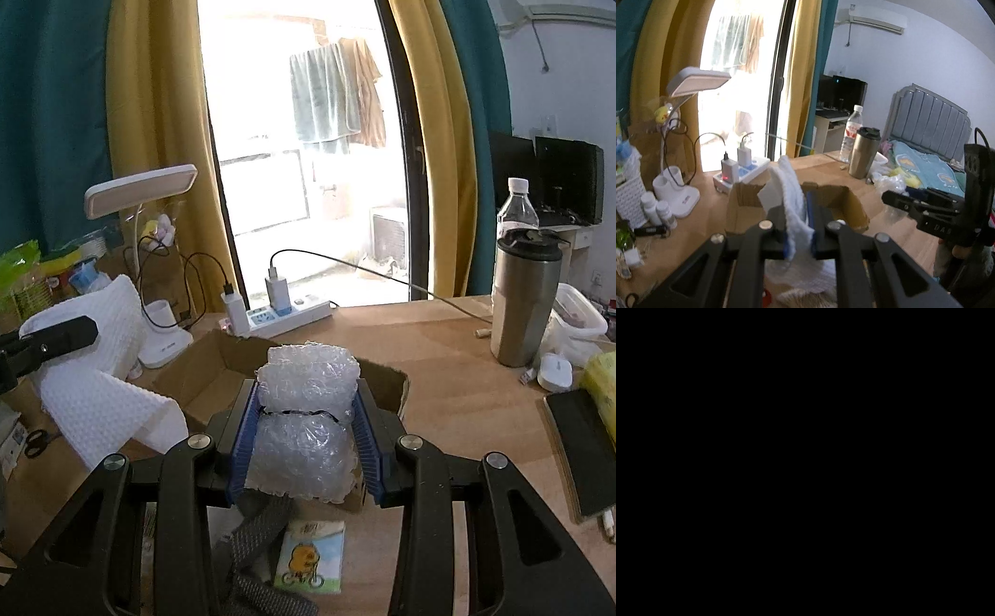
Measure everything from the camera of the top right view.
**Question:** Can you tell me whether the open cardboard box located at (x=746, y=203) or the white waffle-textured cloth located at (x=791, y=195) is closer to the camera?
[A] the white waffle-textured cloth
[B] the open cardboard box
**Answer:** A

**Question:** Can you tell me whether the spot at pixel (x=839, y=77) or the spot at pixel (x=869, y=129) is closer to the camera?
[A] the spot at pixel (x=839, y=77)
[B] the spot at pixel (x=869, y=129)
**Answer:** B

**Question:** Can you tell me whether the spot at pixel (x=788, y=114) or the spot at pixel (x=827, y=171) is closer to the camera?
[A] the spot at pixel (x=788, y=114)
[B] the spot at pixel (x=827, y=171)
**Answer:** B

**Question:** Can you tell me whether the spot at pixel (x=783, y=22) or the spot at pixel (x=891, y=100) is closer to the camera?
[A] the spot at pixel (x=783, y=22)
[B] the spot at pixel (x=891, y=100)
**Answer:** A

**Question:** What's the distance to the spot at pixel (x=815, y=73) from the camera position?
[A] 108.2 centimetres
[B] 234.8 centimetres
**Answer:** A

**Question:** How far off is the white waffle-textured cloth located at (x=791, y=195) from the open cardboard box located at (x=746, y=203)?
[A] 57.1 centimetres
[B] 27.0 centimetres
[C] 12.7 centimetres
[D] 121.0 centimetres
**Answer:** B

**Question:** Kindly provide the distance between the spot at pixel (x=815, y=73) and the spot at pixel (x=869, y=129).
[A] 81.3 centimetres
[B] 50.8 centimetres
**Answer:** A

